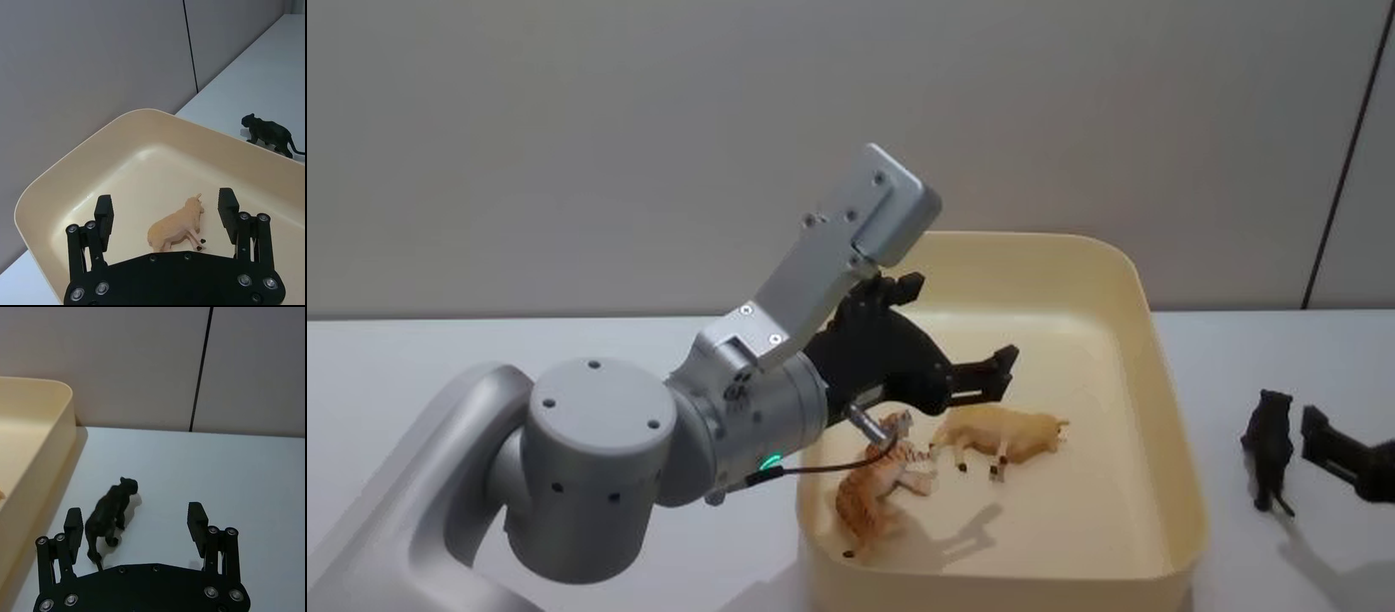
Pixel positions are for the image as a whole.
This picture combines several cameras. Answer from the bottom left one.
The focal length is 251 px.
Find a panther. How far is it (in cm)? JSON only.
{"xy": [107, 519], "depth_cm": 22.7}
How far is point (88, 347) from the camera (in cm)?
32.9
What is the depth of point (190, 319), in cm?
28.9
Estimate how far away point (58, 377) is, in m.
0.366
